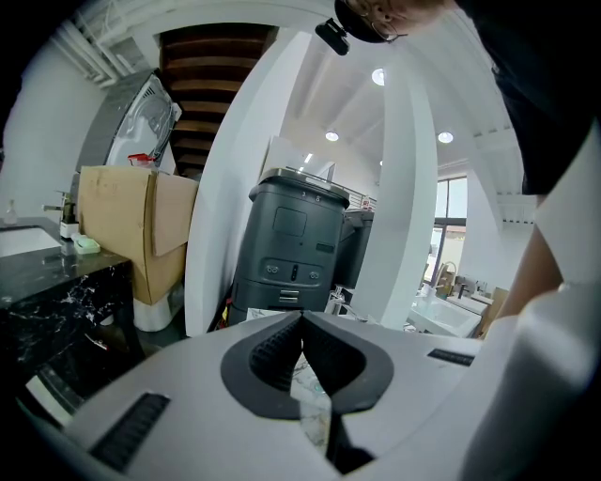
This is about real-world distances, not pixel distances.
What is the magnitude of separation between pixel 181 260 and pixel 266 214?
17.24 inches

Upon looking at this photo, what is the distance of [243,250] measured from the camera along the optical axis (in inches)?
28.32

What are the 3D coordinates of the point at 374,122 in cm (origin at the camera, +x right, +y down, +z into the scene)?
(262.5, -426.4, 381.6)

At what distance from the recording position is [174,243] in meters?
0.418

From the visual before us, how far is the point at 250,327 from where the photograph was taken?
79 millimetres

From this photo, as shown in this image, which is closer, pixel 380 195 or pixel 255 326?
pixel 255 326

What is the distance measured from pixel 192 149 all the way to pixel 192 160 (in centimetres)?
17.9

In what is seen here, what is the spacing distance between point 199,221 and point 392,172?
3.078 feet

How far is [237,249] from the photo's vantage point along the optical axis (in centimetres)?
121.9

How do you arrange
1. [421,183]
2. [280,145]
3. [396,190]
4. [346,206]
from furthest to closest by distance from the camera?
[280,145], [346,206], [396,190], [421,183]

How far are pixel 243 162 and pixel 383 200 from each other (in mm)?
818

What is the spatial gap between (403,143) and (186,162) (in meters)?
2.668

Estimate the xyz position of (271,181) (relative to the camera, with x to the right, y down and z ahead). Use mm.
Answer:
(-139, -296, 654)

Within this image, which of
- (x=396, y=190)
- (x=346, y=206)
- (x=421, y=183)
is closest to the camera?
(x=421, y=183)

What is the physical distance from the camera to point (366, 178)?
17.157 ft

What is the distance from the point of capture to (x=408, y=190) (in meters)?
0.515

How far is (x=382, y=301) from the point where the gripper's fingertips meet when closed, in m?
0.598

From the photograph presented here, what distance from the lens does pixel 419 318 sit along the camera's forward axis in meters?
0.558

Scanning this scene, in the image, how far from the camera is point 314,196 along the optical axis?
70.8cm

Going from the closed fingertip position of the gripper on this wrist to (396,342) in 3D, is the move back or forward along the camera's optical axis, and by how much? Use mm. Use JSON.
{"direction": "back", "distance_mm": 55}

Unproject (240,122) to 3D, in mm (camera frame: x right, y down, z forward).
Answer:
(-264, -533, 493)

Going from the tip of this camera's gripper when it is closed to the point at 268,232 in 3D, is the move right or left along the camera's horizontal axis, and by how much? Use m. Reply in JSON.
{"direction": "left", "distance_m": 0.163}

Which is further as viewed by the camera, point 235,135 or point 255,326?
point 235,135

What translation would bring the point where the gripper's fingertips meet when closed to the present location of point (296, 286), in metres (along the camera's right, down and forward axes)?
(-0.030, 0.179, 0.623)

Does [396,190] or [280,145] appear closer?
[396,190]

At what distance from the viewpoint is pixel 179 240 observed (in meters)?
0.453

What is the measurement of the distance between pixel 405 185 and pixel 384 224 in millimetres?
207
